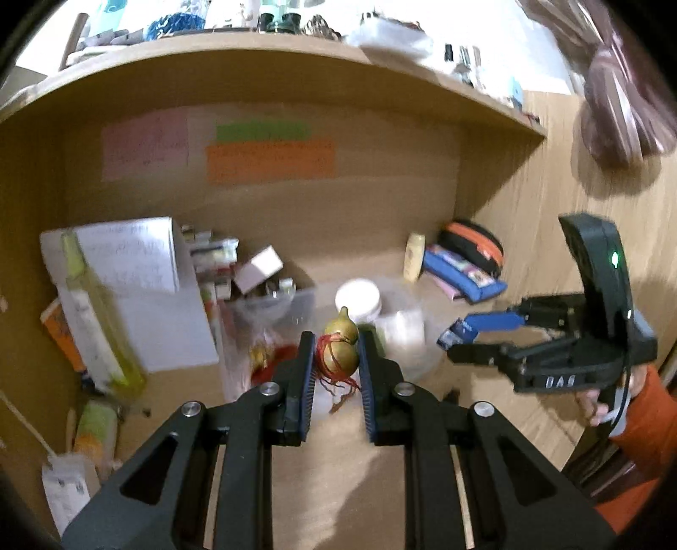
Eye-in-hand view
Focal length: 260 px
How far away from the viewer does the surface at 405,246 sit, in millimetres? 559 millimetres
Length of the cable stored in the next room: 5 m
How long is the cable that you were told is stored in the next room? The cable in the next room is 5 m long.
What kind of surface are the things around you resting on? Light wooden shelving
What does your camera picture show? It shows a gripper holding a little gourd-shaped charm in front of a cluttered wooden shelf, with a second handheld gripper to the right.
Checking: how far is the surface at 316,175 from the surface at 283,163, in millimetres? 60 millimetres
For this image, determine the depth of the surface at 349,193. Use millimetres. 445 millimetres
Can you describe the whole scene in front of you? My gripper is holding a small golden gourd charm with red string in front of a wooden shelf unit. Behind it are a clear plastic bin of assorted items, some papers, a yellow-green bottle and a few pouches, with more clutter on the shelf above. On the right, a person in an orange-red sleeve is holding another black gripper device with a blue item at its jaws.
